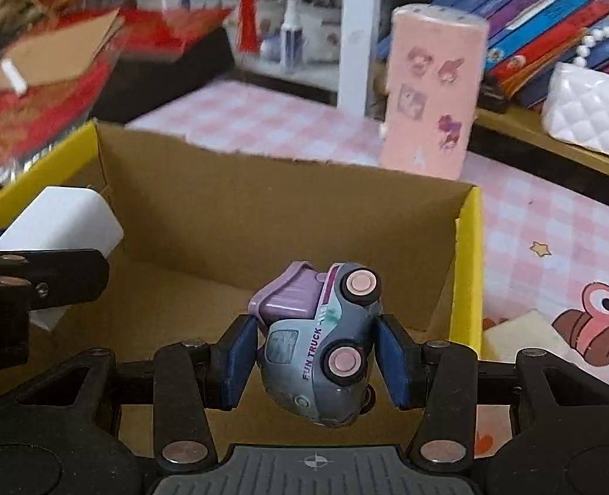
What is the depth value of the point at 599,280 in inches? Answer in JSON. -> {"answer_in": 12.4}
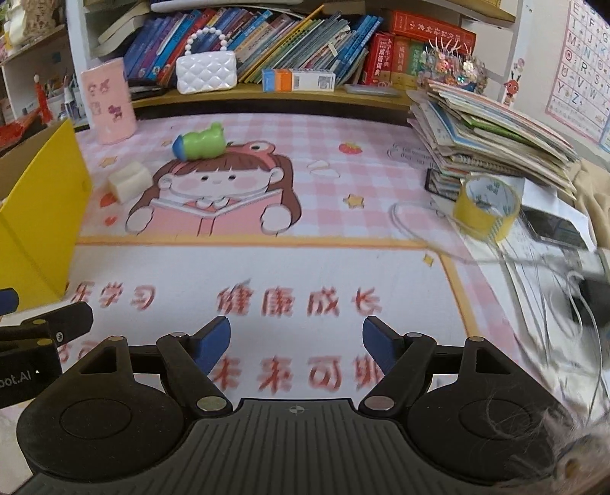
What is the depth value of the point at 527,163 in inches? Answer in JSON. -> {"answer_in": 11.7}
